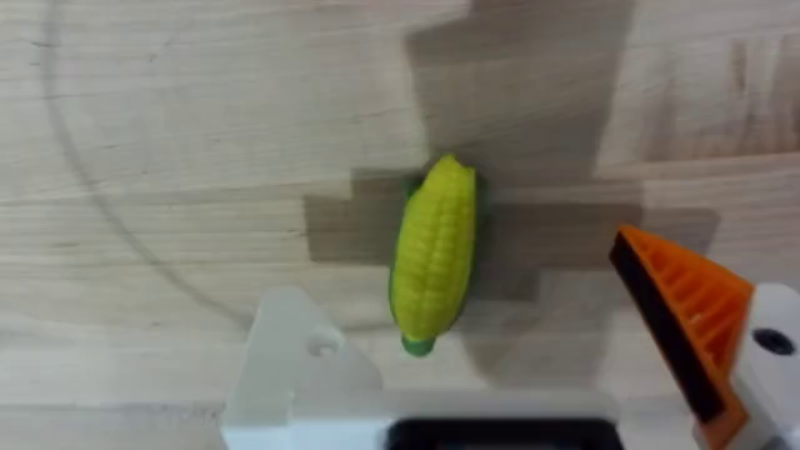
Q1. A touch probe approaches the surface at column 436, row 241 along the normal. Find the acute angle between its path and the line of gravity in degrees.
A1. 22 degrees

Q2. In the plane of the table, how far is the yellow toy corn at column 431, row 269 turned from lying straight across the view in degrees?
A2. 80 degrees

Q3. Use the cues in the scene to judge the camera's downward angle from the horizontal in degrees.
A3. 63 degrees

